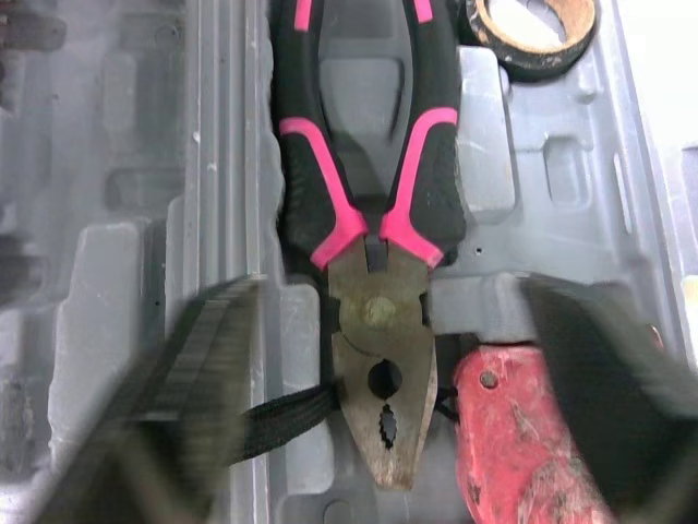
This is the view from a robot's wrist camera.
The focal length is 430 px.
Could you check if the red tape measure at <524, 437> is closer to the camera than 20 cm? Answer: Yes.
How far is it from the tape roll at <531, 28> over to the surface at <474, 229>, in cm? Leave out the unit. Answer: 7.0
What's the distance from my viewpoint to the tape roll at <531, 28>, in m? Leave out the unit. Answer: 0.137
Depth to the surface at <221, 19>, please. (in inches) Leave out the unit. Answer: 4.9
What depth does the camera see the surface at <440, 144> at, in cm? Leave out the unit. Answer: 11.5
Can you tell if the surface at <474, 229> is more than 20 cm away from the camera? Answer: No.
